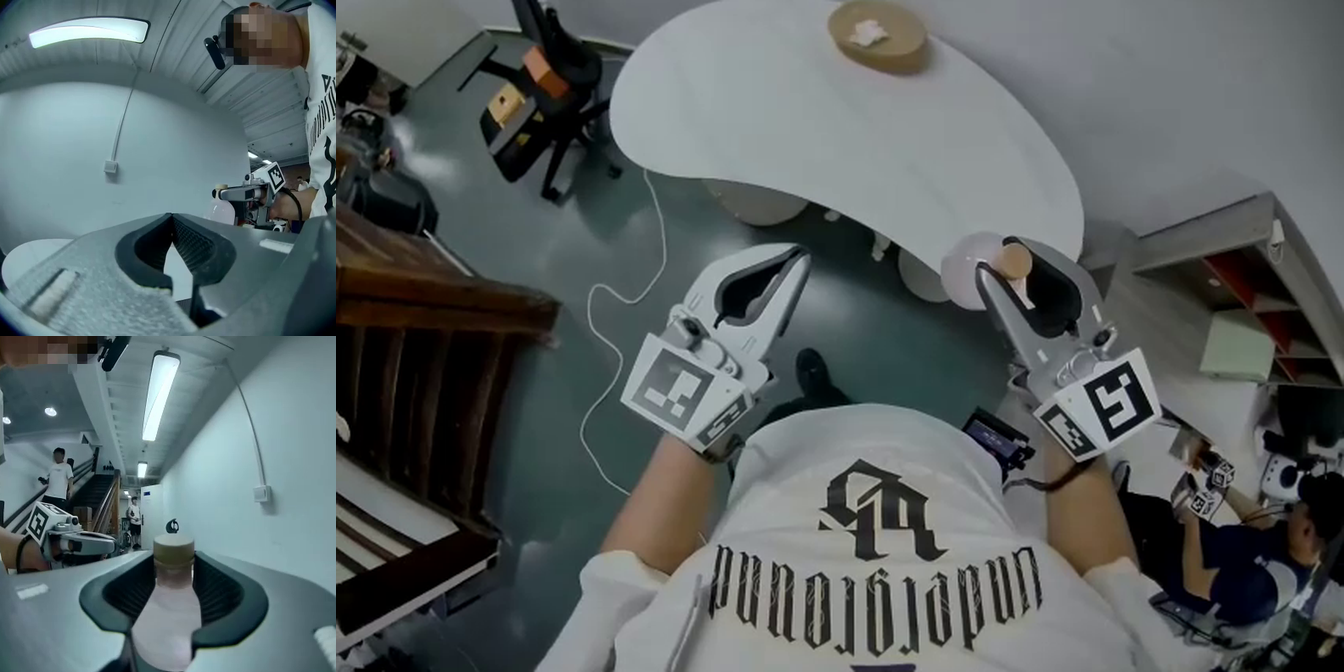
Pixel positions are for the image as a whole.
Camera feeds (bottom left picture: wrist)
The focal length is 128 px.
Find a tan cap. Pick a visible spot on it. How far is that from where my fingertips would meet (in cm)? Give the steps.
Where the fingertips would meet: pixel (167, 550), depth ≈ 10.7 cm
Tan cap: pixel (174, 549), depth ≈ 8.7 cm
Forward = object depth - fingertip depth = 8.7 - 10.7 = -2.0 cm
Right of the fingertips ≈ 0.6 cm
Down from the fingertips ≈ -1.1 cm
Straight-line distance = √(forward² + right² + down²) = √((-2.0)² + 0.6² + (-1.1)²) = 2.4 cm
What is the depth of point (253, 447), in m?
0.75
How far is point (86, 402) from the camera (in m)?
1.10
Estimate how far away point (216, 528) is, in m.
1.13
